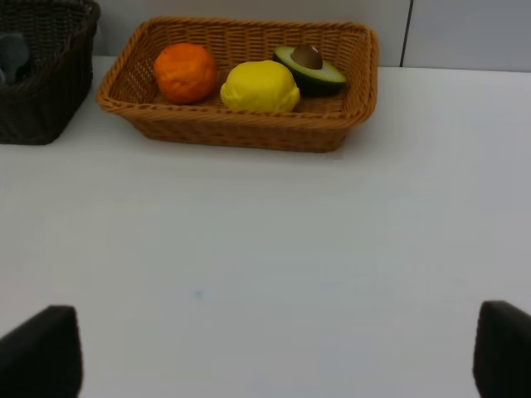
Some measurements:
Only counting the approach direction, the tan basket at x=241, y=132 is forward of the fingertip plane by 0.422m.
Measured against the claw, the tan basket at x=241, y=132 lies left.
